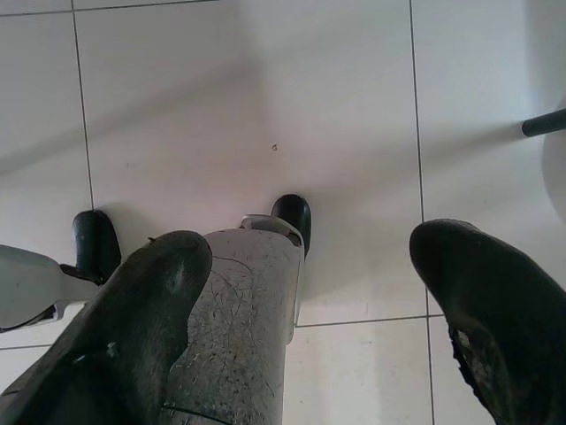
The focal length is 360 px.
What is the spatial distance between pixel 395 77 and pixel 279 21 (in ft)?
0.707

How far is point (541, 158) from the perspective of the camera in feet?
2.011

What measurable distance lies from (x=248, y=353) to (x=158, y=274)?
0.165 ft

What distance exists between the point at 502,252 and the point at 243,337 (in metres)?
0.079

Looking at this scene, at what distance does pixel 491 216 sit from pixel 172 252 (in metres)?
0.653

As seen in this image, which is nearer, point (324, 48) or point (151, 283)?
point (151, 283)

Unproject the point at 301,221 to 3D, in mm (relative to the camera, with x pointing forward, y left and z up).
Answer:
(595, -30, -23)

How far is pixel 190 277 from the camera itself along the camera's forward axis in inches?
3.53

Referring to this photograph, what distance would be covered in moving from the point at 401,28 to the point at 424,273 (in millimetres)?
617

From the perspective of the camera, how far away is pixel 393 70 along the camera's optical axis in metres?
0.606

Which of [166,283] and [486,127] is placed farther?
[486,127]

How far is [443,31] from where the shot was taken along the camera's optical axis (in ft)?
1.975

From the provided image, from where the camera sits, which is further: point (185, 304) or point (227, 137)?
point (227, 137)

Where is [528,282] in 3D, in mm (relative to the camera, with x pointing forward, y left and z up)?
(66, -45, -14)

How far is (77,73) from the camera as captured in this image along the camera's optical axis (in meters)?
0.634

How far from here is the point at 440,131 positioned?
1.993ft

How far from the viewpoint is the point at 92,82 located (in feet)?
2.087

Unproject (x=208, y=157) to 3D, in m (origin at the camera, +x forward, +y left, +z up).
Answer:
(0.632, 0.131, 0.089)

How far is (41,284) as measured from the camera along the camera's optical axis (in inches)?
16.45

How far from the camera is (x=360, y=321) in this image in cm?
63.4

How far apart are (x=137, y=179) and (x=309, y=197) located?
1.021 feet
